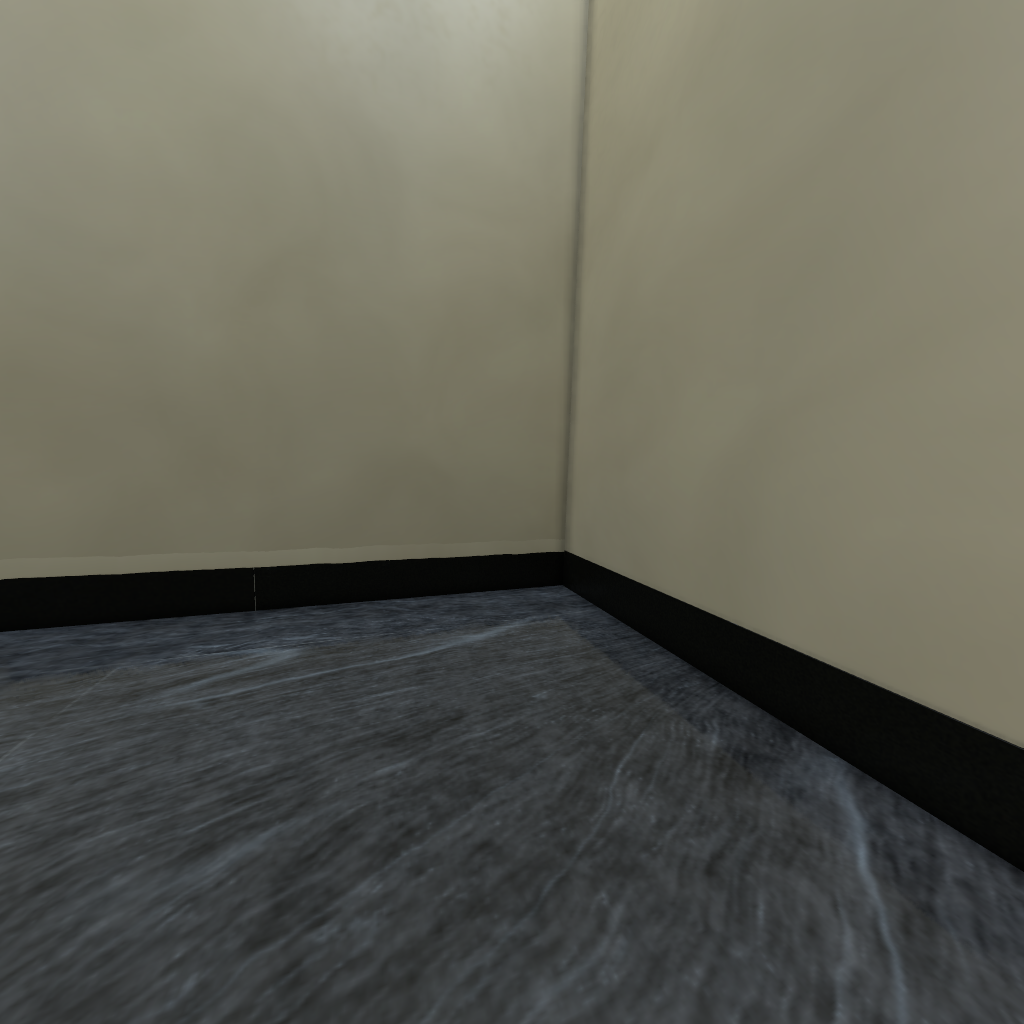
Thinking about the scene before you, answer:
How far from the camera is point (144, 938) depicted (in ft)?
0.91

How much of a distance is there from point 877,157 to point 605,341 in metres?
0.55

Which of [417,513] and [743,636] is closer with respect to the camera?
[743,636]

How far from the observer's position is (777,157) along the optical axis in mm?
546

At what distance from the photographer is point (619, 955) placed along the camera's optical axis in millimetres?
274

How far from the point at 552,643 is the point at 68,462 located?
1032mm

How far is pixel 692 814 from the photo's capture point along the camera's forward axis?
39.1 centimetres

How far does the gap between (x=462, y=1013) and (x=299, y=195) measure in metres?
1.26

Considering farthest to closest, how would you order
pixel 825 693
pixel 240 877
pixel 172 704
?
1. pixel 172 704
2. pixel 825 693
3. pixel 240 877

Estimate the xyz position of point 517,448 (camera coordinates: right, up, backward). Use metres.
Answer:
(0.016, 0.179, -1.078)

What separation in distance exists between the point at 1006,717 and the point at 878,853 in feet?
0.57

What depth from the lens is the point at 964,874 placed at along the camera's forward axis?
33.9 cm

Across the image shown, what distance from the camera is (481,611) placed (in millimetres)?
936

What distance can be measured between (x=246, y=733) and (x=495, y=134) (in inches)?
53.61

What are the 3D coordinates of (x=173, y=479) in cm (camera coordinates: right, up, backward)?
(-72.7, 7.0, -82.0)

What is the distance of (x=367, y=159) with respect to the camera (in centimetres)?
87.7

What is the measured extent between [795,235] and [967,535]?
43.3 cm

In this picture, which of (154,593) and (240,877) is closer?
(240,877)

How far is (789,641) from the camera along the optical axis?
1.758 feet

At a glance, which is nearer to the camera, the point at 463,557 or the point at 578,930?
the point at 578,930

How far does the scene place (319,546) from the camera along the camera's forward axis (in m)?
0.93

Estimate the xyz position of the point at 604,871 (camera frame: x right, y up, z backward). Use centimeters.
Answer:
(8.1, -31.3, -33.2)

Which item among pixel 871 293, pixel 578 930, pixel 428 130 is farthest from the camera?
pixel 428 130
